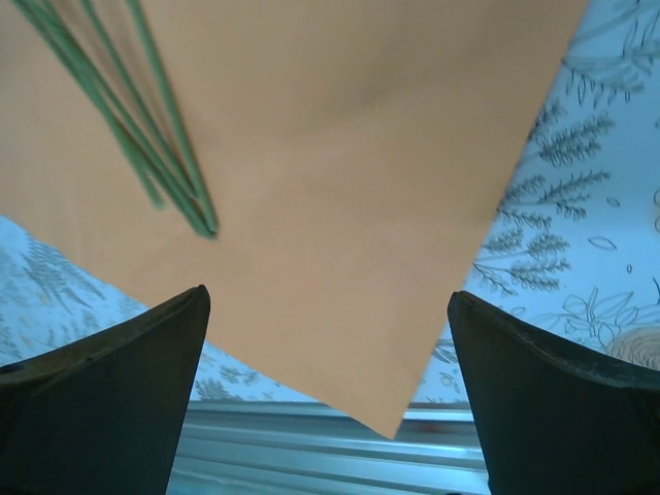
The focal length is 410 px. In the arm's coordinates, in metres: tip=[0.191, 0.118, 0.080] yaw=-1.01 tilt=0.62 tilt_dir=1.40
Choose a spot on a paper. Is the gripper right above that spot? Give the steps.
Paper: pixel (358, 128)
Where the gripper would land: (391, 231)
Error right in the picture ≈ -0.019 m
Error up in the picture ≈ 0.049 m
Picture right, in the arm's axes = (cos(yaw), sin(yaw)) = (cos(-1.01), sin(-1.01)) = (0.532, -0.847)
Picture up, in the arm's axes = (-sin(yaw), cos(yaw)) = (0.847, 0.532)
Move = error right × picture right + error up × picture up = -0.019 × (0.532, -0.847) + 0.049 × (0.847, 0.532) = (0.031, 0.042) m
Goal = tip + move = (0.191, 0.118) + (0.031, 0.042) = (0.222, 0.160) m
Distance to move = √(0.031² + 0.042²) = 0.052 m
Lined up (within 0.02 m)? 0.052 ≥ 0.02, so no
